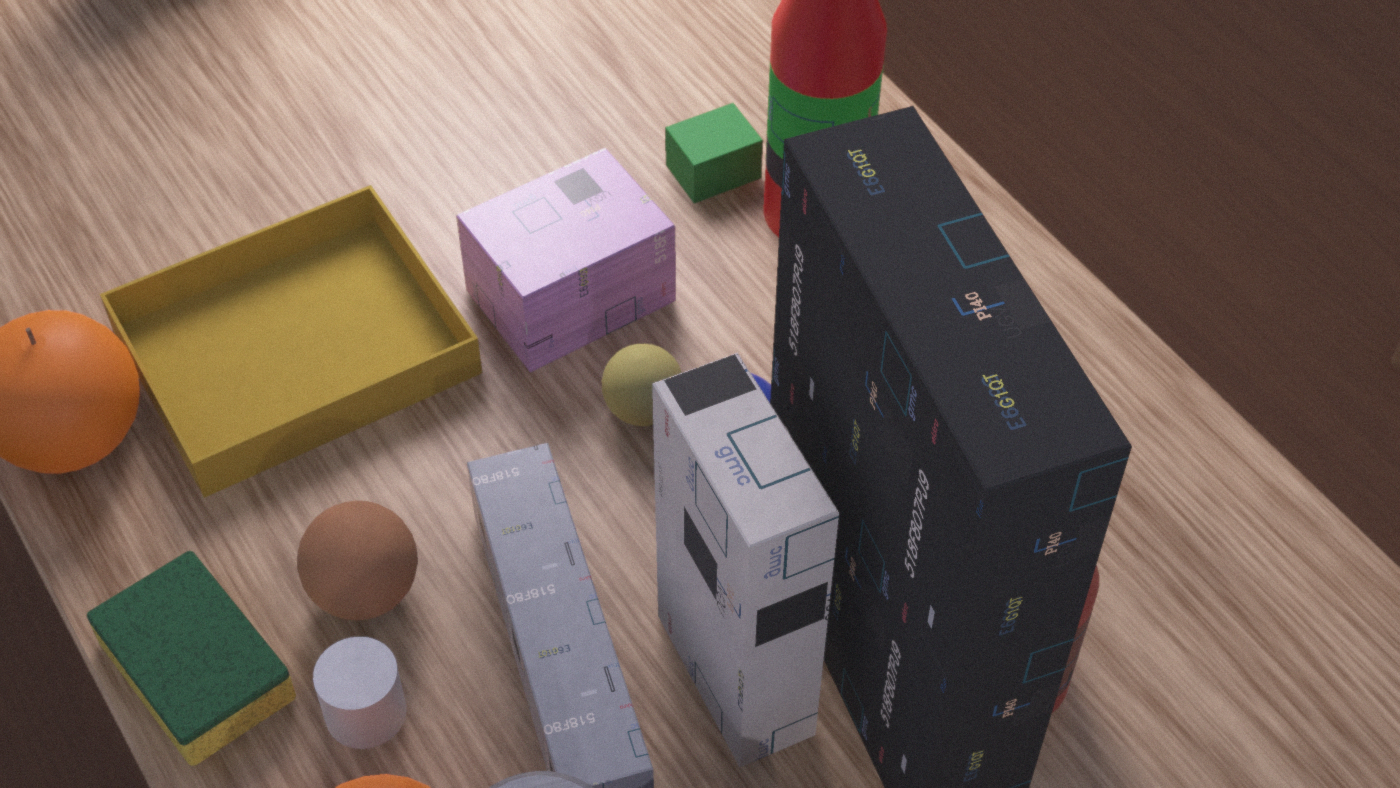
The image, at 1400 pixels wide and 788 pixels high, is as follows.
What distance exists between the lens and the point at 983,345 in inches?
26.82

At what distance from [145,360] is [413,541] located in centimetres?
21.4

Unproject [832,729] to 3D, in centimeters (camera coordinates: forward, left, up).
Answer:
(89.2, -6.2, -15.7)

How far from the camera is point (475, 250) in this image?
1.012 metres

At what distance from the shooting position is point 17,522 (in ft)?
3.162

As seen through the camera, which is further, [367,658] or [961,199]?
[367,658]

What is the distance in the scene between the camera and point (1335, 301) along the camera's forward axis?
7.565ft

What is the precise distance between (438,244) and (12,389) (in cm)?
25.6

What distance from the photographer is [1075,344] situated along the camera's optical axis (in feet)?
3.410

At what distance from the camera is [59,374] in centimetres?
93.1

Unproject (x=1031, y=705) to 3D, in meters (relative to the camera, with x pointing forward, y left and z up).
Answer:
(0.787, -0.136, -0.128)

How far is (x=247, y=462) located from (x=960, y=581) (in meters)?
0.430

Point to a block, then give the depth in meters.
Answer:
(713,152), 1.086 meters

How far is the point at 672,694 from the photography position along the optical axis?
90.4 cm

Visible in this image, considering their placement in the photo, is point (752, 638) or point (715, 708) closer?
point (752, 638)

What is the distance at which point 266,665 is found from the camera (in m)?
0.882

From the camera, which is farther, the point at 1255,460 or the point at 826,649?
the point at 1255,460

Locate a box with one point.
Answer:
[935, 455]

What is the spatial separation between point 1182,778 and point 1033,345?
29.4 centimetres
